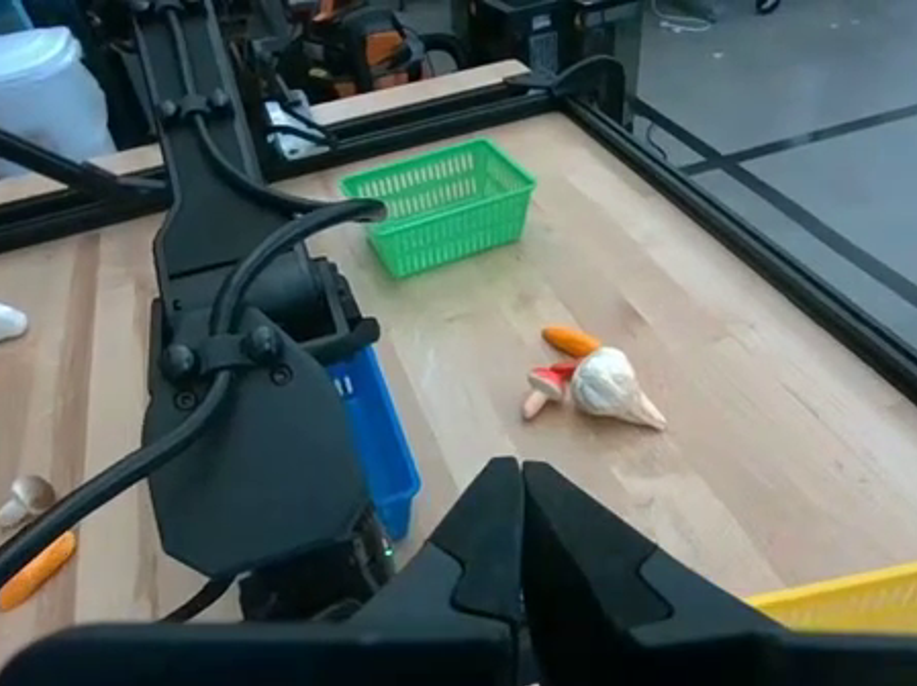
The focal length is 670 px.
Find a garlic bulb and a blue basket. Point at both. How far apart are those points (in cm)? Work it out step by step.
Garlic bulb: at (607, 390), depth ≈ 42.4 cm
Blue basket: at (380, 409), depth ≈ 42.3 cm
Offset in the image plane ≈ 14.5 cm
Depth offset = 42.4 - 42.3 = 0.1 cm
Total distance = sqrt(offset in the image plane^2 + depth offset^2) = sqrt(14.5^2 + 0.1^2) = 14.5 cm
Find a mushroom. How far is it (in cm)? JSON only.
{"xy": [21, 501], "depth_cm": 41.8}
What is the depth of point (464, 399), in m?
0.475
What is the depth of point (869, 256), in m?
1.866
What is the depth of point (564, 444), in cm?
43.8
